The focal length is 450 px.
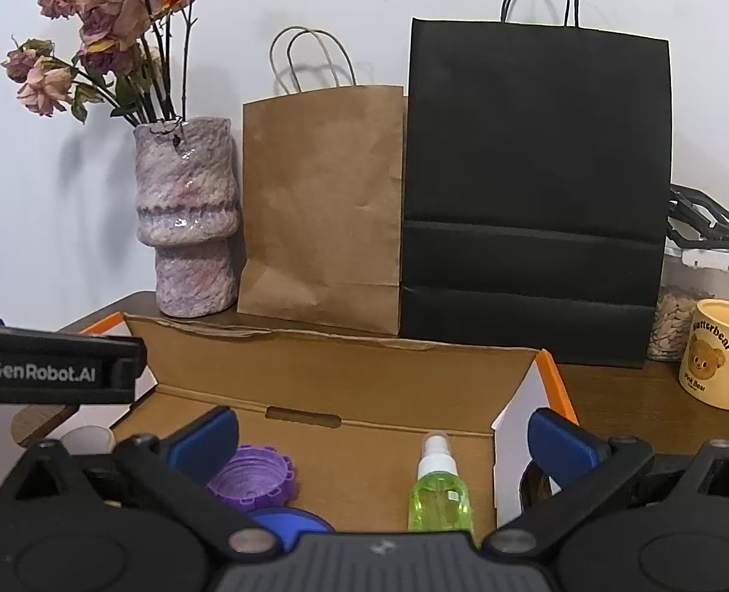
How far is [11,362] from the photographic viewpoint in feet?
0.310

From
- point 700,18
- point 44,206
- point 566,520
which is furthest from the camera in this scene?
point 44,206

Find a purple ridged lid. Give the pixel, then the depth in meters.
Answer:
[255, 475], 0.232 meters

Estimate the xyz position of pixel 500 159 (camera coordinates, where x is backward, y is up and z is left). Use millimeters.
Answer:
(-380, 126, -123)

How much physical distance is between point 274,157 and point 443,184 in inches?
8.53

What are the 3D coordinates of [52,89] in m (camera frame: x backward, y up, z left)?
(-0.387, 0.246, 0.371)

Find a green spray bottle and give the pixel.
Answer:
(439, 493)

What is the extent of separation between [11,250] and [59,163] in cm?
30.0

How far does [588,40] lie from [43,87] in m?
0.585

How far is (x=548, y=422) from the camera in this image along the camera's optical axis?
11.9 centimetres

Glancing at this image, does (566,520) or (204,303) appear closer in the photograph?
(566,520)

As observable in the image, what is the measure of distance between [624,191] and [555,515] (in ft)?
1.242

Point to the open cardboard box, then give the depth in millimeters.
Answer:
(336,353), 304 millimeters

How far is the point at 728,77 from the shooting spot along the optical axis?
359 millimetres

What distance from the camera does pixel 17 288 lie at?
816 mm

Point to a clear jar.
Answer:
(695, 293)

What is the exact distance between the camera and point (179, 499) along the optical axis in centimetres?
6.6

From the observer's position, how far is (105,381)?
117 mm

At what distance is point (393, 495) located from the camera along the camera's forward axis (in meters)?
0.245

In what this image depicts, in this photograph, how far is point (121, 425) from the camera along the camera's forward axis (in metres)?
0.301

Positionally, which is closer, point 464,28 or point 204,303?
point 464,28
